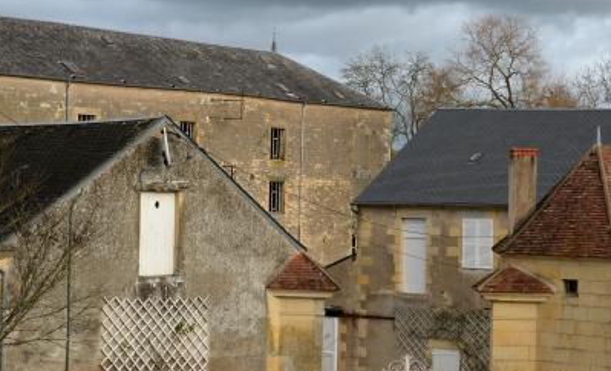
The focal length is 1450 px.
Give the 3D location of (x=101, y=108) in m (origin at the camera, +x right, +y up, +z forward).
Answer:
(-6.63, 2.52, 47.73)

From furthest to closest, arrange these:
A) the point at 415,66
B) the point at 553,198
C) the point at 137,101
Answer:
the point at 415,66
the point at 137,101
the point at 553,198

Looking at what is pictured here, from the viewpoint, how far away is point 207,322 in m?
24.1

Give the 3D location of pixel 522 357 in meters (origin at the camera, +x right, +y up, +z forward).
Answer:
(3.75, -2.97, 24.91)

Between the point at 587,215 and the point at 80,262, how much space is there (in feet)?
28.7

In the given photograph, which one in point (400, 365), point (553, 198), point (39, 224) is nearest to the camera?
point (39, 224)

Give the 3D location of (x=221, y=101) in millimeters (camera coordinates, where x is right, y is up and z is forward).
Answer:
(-2969, 2944, 51551)

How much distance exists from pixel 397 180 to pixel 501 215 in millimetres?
3342

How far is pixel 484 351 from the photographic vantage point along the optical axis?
32.2m

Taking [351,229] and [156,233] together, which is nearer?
[156,233]

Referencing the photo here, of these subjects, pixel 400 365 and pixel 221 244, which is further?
pixel 400 365

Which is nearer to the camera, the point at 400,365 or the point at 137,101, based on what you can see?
the point at 400,365

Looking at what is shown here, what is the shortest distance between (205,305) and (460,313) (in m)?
10.1

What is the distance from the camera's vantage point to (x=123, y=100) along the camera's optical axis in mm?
48438

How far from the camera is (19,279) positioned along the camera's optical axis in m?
21.5

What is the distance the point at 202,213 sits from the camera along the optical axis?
24120 millimetres

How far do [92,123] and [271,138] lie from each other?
94.1 ft

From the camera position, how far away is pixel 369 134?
2238 inches

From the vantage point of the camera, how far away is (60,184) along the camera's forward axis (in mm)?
22641

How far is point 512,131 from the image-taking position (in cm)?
3603

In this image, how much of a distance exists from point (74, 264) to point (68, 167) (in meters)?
1.74

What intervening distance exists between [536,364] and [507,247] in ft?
6.99

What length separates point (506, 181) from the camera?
33424mm
